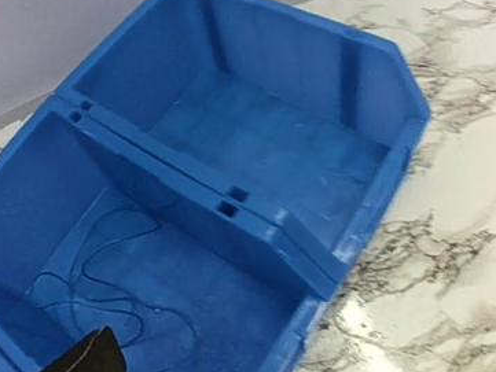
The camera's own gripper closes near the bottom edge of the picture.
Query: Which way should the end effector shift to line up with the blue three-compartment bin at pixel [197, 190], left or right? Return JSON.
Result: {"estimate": "left"}
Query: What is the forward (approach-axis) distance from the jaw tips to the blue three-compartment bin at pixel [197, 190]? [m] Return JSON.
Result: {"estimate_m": 0.155}
